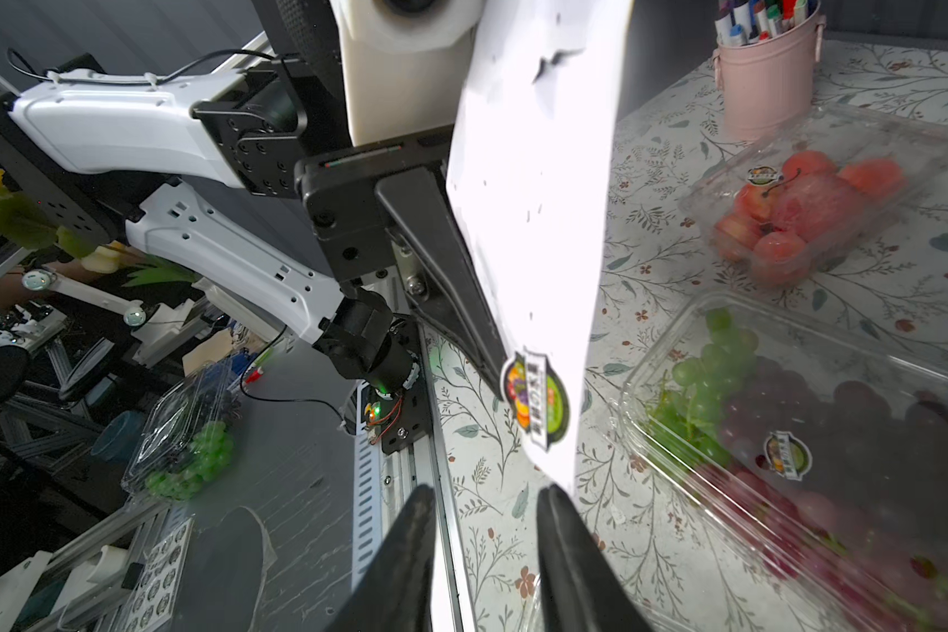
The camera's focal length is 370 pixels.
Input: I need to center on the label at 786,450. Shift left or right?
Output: Right
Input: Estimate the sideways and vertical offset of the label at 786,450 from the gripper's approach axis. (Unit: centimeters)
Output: 16.0 cm right, 7.4 cm down
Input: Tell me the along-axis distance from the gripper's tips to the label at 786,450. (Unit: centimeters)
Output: 8.5 cm
